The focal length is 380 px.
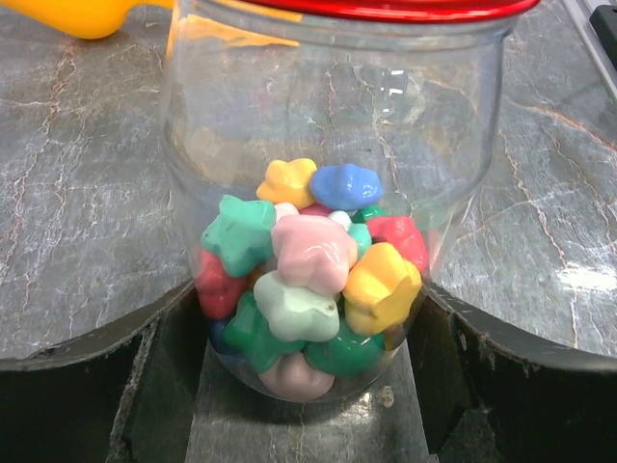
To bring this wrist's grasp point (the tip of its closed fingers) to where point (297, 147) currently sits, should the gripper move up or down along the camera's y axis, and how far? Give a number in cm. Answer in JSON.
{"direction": "up", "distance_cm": 6.5}

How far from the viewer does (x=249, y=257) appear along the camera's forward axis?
4.01 inches

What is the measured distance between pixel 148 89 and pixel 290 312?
0.659 feet

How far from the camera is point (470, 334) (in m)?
0.087

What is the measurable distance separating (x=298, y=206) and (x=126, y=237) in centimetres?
9.9

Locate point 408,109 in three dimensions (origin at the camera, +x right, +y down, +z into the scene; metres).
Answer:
(0.057, -0.074, 0.227)

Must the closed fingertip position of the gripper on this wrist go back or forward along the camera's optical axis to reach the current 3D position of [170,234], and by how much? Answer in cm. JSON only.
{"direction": "forward", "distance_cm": 2.5}

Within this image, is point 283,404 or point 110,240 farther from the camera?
point 110,240

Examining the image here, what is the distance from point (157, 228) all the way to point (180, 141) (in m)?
0.056

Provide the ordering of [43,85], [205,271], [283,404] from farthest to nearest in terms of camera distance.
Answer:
[43,85] → [283,404] → [205,271]

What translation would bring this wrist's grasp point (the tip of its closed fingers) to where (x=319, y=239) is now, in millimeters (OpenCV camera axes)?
(3, -17, -56)

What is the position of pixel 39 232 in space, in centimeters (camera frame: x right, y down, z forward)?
(-12.6, 0.0, 17.1)

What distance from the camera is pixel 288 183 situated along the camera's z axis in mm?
116

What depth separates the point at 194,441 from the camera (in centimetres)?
12.9

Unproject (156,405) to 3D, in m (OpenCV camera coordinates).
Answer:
(-0.038, 0.041, 0.090)

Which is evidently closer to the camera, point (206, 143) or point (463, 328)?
point (463, 328)

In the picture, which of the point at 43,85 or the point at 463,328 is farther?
the point at 43,85

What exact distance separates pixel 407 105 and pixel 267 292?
177 millimetres

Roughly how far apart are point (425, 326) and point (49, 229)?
0.554 feet

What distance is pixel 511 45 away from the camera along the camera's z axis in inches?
11.08

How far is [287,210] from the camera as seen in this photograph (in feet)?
0.358

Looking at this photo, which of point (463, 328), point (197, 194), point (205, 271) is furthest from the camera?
point (197, 194)

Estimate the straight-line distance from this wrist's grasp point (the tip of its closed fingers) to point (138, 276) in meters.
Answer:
0.075

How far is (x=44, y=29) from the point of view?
260mm

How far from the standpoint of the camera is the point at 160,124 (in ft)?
0.701

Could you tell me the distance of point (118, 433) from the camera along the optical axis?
0.073 m

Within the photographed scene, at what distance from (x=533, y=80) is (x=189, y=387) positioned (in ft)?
0.924
